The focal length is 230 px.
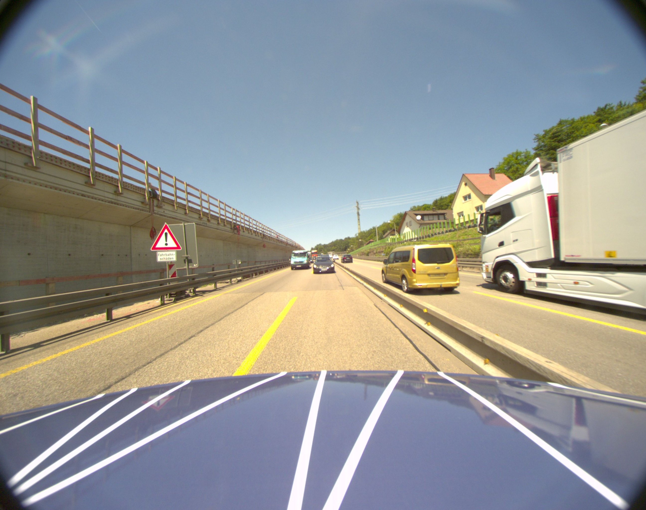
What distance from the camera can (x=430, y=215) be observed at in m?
55.8

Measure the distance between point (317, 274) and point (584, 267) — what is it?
621 inches

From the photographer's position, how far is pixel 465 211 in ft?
137

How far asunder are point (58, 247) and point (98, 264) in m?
1.53

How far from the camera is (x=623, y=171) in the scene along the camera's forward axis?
4486mm

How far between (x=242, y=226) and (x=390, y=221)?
139 feet

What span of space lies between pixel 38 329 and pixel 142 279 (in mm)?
8148

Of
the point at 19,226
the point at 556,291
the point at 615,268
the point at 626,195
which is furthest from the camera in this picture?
the point at 19,226

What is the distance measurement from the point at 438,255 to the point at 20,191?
11.9m

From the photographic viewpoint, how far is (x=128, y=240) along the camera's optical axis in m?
10.9

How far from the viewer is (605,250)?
192 inches

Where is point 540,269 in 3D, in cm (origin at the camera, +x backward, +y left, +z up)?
(-661, -631, -35)

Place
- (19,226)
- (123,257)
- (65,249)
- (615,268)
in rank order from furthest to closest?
(123,257)
(65,249)
(19,226)
(615,268)

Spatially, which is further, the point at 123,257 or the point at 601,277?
the point at 123,257

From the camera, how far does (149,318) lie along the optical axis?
6.70m

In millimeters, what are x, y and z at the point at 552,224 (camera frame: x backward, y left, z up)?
(-5954, -6003, 861)

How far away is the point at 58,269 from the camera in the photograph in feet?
26.4

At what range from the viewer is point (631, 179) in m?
4.37

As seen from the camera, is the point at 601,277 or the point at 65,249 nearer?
the point at 601,277

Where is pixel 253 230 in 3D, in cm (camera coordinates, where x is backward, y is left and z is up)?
(-2641, 827, 308)

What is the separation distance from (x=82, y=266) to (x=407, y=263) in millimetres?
12401

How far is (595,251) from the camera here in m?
5.06

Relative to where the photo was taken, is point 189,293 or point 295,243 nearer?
point 189,293
